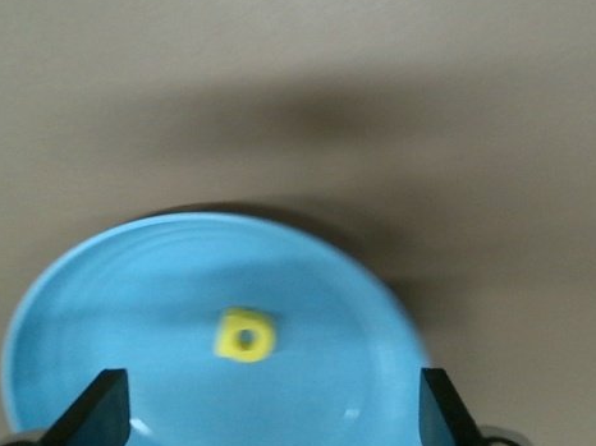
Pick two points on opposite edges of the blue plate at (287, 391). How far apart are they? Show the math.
Actual span ≈ 18.9 cm
Opposite edges: (4, 352), (425, 352)
Apparent span = 425 − 4 = 421 px
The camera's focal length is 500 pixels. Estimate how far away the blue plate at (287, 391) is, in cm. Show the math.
Depth = focal length × actual span ÷ apparent span = 500 × 18.9 ÷ 421 = 22.4 cm
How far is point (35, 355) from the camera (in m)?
0.23
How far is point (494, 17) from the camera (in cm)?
19.7
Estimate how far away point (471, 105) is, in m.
0.21
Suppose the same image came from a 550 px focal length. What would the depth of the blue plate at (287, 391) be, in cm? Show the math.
Depth = focal length × actual span ÷ apparent span = 550 × 18.9 ÷ 421 = 24.7 cm
